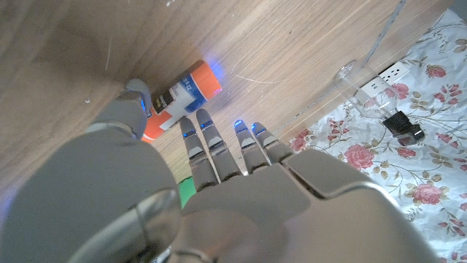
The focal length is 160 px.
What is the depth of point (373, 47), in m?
0.327
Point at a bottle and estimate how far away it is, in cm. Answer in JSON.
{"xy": [367, 90], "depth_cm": 31.2}
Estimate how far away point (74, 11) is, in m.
0.084
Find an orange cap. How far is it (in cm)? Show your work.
Pixel: (205, 79)
Edges: (198, 86), (214, 75)
Span in the image = sqrt((214 - 198)**2 + (86 - 75)**2) = 19 px
Real span ~ 1.6 cm
Depth = focal length * real span / span in the image = 160 * 1.6 / 19 = 13.5 cm
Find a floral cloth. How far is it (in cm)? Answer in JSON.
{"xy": [419, 171], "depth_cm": 48.1}
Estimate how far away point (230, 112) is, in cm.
24.6
